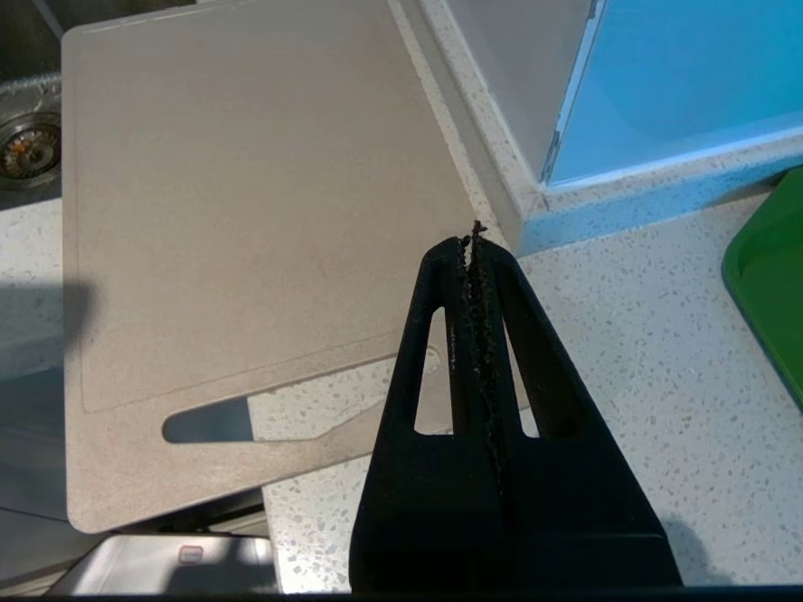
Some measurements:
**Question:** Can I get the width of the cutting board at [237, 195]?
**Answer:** 255 millimeters.

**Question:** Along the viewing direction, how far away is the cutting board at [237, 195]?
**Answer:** 371 millimeters.

